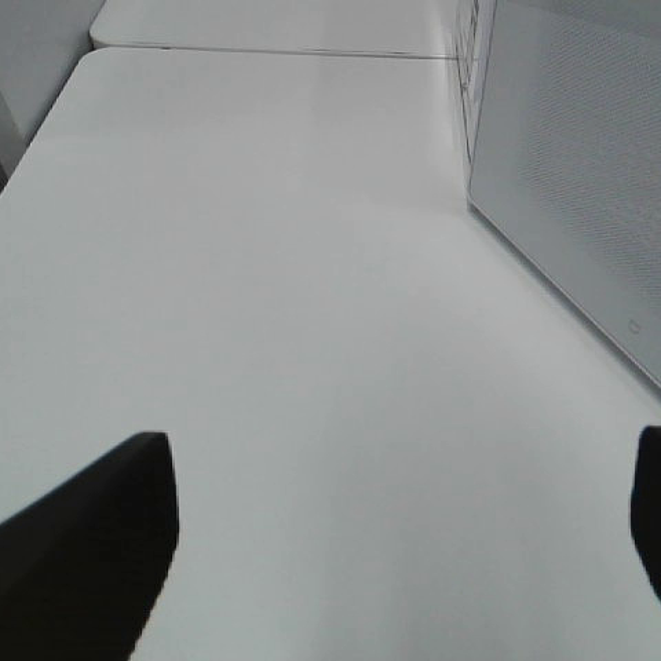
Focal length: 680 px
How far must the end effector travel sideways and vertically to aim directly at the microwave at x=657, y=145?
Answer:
13.3 cm right and 2.3 cm up, roughly.
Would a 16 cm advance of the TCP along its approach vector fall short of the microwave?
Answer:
Yes.
